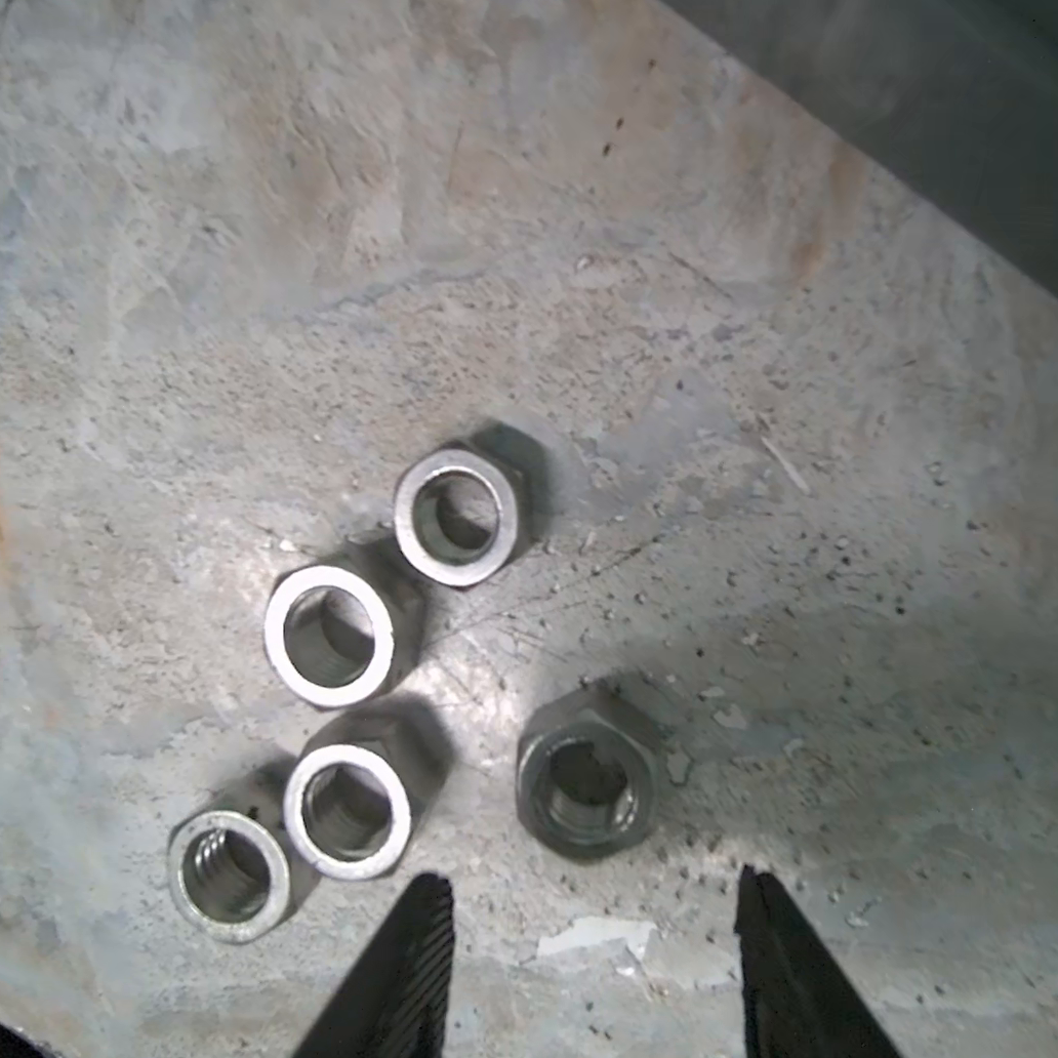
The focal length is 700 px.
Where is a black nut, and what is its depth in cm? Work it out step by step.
Position in the image: (592, 745)
Opposite edges: (517, 773), (664, 773)
Apparent size = 664 − 517 = 147 px
Real size ≈ 2.4 cm
Distance from the camera = focal length × real size ÷ apparent size = 700 × 2.4 ÷ 147 = 11.4 cm
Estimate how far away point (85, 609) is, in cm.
13.5
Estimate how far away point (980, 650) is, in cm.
11.7
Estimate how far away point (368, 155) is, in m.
0.120
